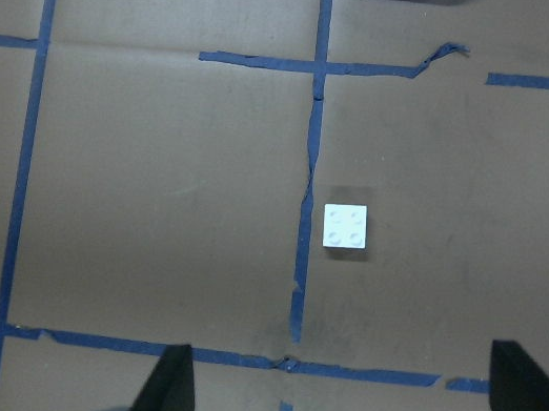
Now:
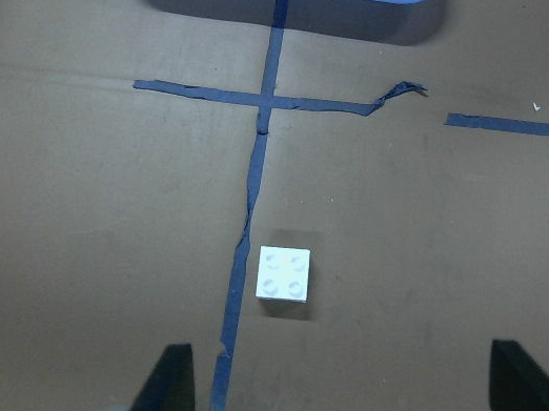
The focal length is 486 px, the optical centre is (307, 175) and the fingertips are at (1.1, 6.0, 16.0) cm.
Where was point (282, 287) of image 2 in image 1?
[345, 238]
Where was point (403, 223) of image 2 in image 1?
[445, 177]
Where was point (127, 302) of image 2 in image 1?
[215, 250]
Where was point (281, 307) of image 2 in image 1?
[343, 252]
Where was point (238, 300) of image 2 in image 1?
[306, 246]
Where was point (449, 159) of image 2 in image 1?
[488, 117]
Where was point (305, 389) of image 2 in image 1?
[364, 316]
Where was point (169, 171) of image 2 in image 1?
[239, 137]
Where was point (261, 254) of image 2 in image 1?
[325, 211]
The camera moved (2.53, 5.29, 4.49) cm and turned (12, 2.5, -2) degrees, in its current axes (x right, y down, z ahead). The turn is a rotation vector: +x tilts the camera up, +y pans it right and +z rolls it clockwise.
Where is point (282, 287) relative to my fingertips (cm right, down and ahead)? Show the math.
Same point in image 1: (345, 238)
Lens distortion: small
With the camera's turn undone = (345, 238) rotated by (-12, -2.5, 2) degrees = (321, 347)
Disparity in y = 347 − 287 = 60 px
Pixels from centre = 347 − 175 = 172 px
Depth = (focal length × move down − pixels from centre × move ahead) / disparity = (486 × 5.29 − 172 × 4.49) / 60 = (2570.94 − 772.28) / 60 = 1798.66 / 60 = 30.0 cm
Right of the camera = (x − centre x) × depth / focal length = (282 − 307) × 30.0 / 486 = -1.5 cm
Down from the camera = (y − centre y) × depth / focal length = (287 − 175) × 30.0 / 486 = 6.9 cm
Offset = (right, down, depth) − fingertips = (-1.5, 6.9, 30.0) − (1.1, 6.0, 16.0) = (-2.6, 0.9, 14.0) cm
Is that point where the fingertips would close? no
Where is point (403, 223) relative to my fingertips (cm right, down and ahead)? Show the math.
Same point in image 1: (445, 177)
Lens distortion: small
With the camera's turn undone = (445, 177) rotated by (-12, -2.5, 2) degrees = (423, 284)
Disparity in y = 284 − 223 = 61 px
Pixels from centre = 284 − 175 = 109 px
Depth = (focal length × move down − pixels from centre × move ahead) / disparity = (486 × 5.29 − 109 × 4.49) / 61 = (2570.94 − 489.41) / 61 = 2081.53 / 61 = 34.1 cm
Right of the camera = (x − centre x) × depth / focal length = (403 − 307) × 34.1 / 486 = 6.7 cm
Down from the camera = (y − centre y) × depth / focal length = (223 − 175) × 34.1 / 486 = 3.4 cm
Offset = (right, down, depth) − fingertips = (6.7, 3.4, 34.1) − (1.1, 6.0, 16.0) = (5.6, -2.6, 18.1) cm
Is that point where the fingertips would close? no
